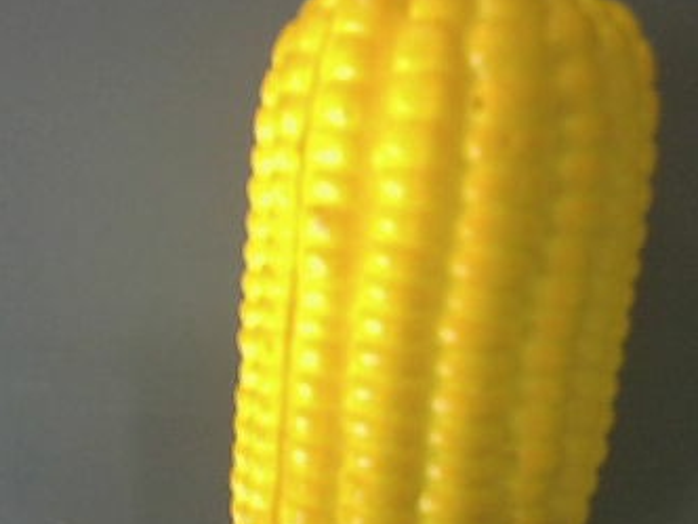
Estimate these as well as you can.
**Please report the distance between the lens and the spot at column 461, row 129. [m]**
I'd say 0.104 m.

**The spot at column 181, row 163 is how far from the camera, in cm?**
Its depth is about 15.0 cm.

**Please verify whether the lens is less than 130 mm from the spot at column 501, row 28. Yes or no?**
yes

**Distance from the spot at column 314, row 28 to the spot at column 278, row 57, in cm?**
~0.9 cm

